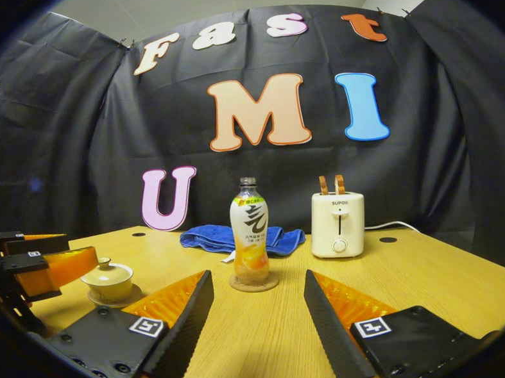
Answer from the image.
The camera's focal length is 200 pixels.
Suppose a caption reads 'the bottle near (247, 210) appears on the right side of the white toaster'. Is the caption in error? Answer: Yes.
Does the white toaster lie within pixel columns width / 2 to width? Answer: Yes.
